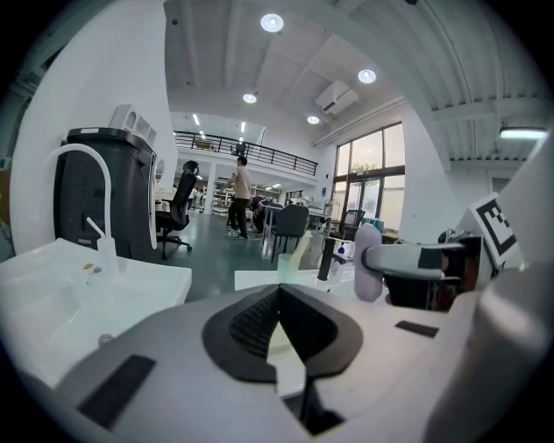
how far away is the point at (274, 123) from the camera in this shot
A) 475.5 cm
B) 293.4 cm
A
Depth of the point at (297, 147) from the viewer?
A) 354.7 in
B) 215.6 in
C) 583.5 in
B
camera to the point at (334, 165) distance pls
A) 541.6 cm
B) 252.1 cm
A
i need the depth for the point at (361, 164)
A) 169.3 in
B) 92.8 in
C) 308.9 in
A
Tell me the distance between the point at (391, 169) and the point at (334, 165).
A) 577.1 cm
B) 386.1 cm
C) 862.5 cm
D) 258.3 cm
D
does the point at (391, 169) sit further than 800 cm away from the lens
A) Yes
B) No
B
